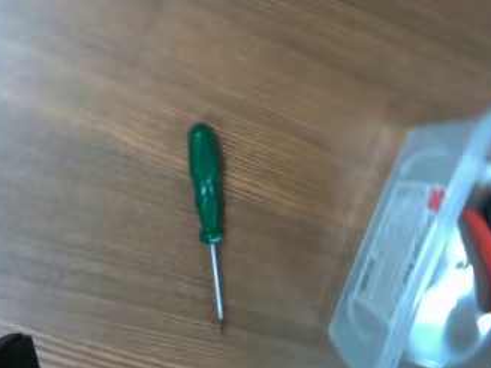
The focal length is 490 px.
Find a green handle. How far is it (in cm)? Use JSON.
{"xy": [202, 141], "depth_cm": 29.0}
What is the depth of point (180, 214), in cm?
30.6
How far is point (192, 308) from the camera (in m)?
0.315
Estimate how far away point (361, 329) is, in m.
0.279
